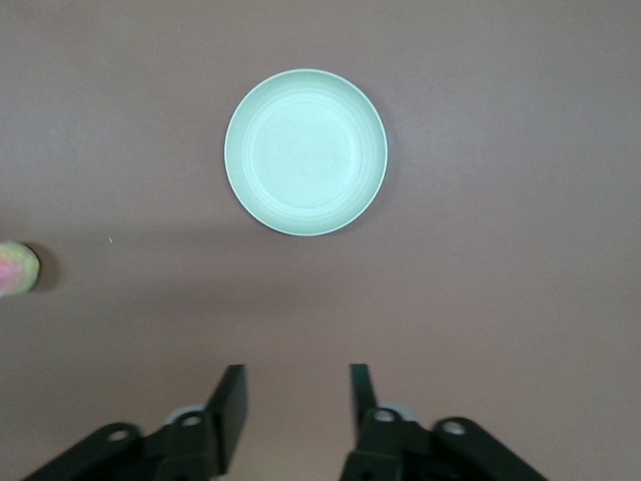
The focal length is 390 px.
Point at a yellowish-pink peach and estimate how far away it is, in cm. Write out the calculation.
Location: (17, 270)
Opposite edges: (20, 244), (20, 294)
Size in the image = 294 - 244 = 50 px
Physical size ≈ 7.3 cm
Distance from the camera = focal length × physical size / size in the image = 390 × 7.3 / 50 = 56.9 cm
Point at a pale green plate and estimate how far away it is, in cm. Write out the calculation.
Location: (305, 151)
Opposite edges: (305, 69), (305, 235)
Size in the image = 235 - 69 = 166 px
Physical size ≈ 22.5 cm
Distance from the camera = focal length × physical size / size in the image = 390 × 22.5 / 166 = 52.9 cm
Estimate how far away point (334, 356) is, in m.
0.60
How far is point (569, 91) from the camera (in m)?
0.53
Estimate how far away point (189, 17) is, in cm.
52.9
